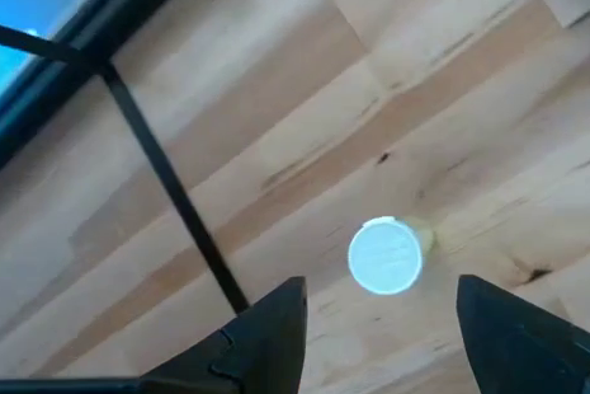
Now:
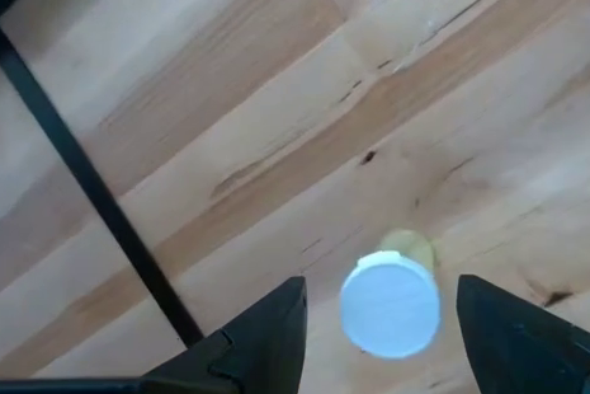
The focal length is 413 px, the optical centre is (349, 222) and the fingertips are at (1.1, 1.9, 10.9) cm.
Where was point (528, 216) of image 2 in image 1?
[511, 206]
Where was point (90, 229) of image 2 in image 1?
[166, 216]
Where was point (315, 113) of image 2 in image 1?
[342, 124]
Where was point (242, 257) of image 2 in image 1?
[282, 239]
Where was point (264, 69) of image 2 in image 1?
[303, 91]
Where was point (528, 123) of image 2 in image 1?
[510, 130]
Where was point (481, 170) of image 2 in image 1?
[473, 168]
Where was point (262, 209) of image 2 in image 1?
[298, 200]
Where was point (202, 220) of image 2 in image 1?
[252, 209]
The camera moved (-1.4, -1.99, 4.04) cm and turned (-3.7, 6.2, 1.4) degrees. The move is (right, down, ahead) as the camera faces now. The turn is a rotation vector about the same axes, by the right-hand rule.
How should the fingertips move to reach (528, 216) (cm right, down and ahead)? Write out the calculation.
Match in image 1: (511, 206)
Lens distortion: small
Without the rotation = (511, 206) rotated by (3.7, -6.2, -1.4) degrees = (461, 177)
Shift in x = 461 - 528 = -67 px
Pixels from centre = 461 - 349 = 112 px
Depth = (focal length * move right - pixels from centre * move ahead) / shift = (413 * (-1.4) - 112 * 4.04) / (-67) = (-578.2 - 452.48) / (-67) = -1030.68 / (-67) = 15.4 cm
Right of the camera = (x - centre x) * depth / focal length = (528 - 349) * 15.4 / 413 = 6.7 cm
Down from the camera = (y - centre y) * depth / focal length = (216 - 222) * 15.4 / 413 = -0.2 cm
Offset = (right, down, depth) - fingertips = (6.7, -0.2, 15.4) - (1.1, 1.9, 10.9) = (5.6, -2.1, 4.5) cm
Would the fingertips close on that exact spot? no
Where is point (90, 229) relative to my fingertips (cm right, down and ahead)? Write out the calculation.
Match in image 1: (166, 216)
Lens distortion: small
Without the rotation = (166, 216) rotated by (3.7, -6.2, -1.4) degrees = (109, 193)
Shift in y = 193 - 229 = -36 px
Pixels from centre = 193 - 222 = -29 px
Depth = (focal length * move down - pixels from centre * move ahead) / shift = (413 * (-1.99) - (-29) * 4.04) / (-36) = (-821.87 - (-117.16)) / (-36) = -704.71 / (-36) = 19.6 cm
Right of the camera = (x - centre x) * depth / focal length = (90 - 349) * 19.6 / 413 = -12.3 cm
Down from the camera = (y - centre y) * depth / focal length = (229 - 222) * 19.6 / 413 = 0.3 cm
Offset = (right, down, depth) - fingertips = (-12.3, 0.3, 19.6) - (1.1, 1.9, 10.9) = (-13.4, -1.6, 8.7) cm
Would the fingertips close on that exact spot? no
